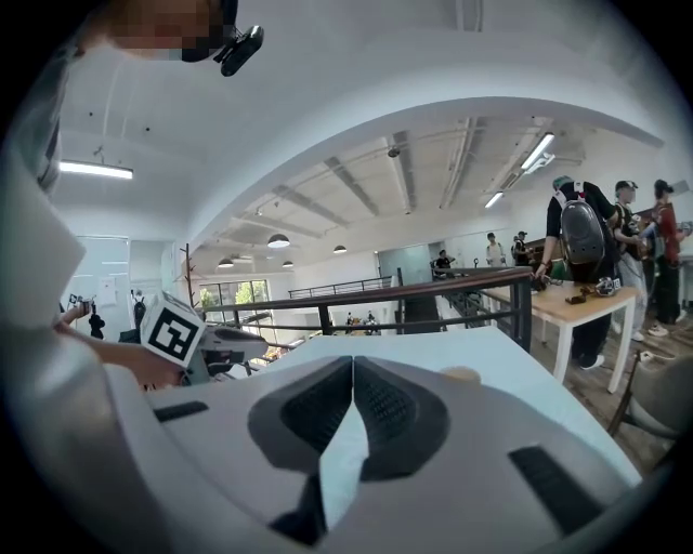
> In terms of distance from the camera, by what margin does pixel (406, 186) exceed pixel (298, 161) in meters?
Approx. 3.23m
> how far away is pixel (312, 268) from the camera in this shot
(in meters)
Approx. 6.79m
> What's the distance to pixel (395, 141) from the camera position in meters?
Approx. 2.56m
